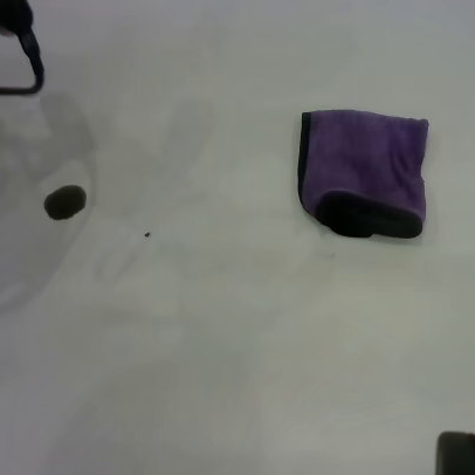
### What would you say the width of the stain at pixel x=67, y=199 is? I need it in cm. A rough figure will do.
3 cm

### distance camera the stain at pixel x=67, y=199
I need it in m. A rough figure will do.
0.60 m

